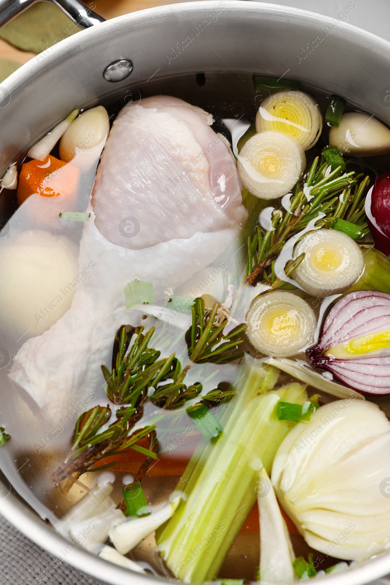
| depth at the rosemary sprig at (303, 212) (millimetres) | 241 |
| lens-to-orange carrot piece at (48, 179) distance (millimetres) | 249 |
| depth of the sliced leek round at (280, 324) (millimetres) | 239 |
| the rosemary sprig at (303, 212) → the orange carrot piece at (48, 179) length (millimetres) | 120 |
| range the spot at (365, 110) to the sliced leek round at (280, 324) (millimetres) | 111 |
